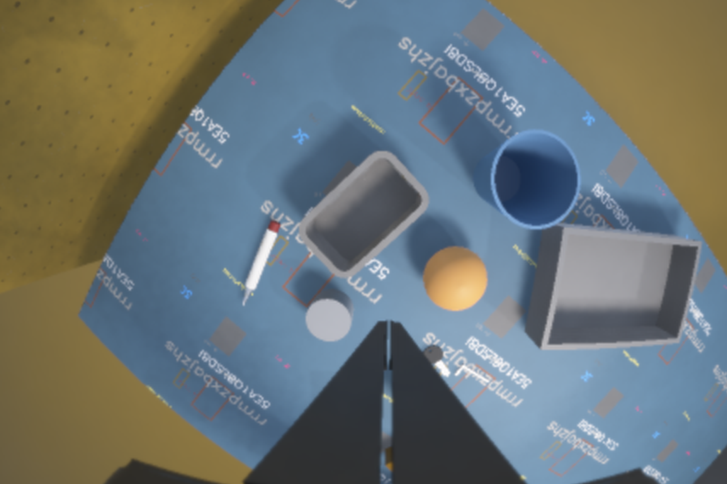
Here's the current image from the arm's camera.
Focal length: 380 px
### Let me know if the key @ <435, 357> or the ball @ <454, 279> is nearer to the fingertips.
the ball

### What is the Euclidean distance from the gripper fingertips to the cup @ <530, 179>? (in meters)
approximately 0.273 m

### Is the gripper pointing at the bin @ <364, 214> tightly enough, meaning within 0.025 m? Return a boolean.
false

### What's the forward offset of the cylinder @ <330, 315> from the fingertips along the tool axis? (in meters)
approximately 0.203 m

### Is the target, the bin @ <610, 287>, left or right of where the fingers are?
right

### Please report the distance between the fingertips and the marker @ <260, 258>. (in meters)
approximately 0.269 m

